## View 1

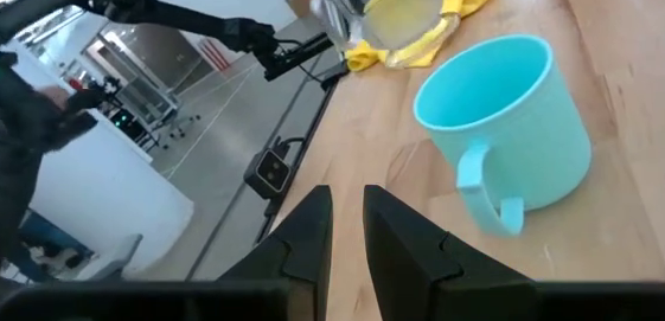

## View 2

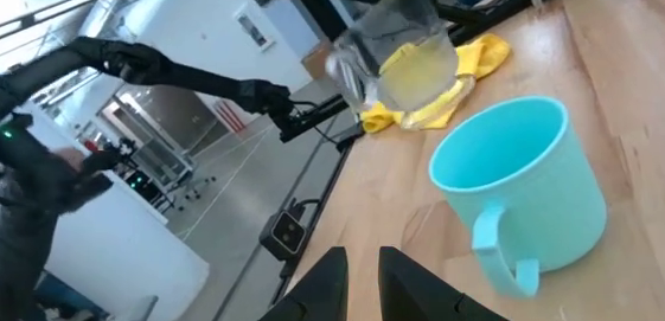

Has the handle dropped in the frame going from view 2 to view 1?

no

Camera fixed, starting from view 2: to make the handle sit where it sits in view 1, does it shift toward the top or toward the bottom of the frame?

toward the top

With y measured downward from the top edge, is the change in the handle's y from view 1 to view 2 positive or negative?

positive

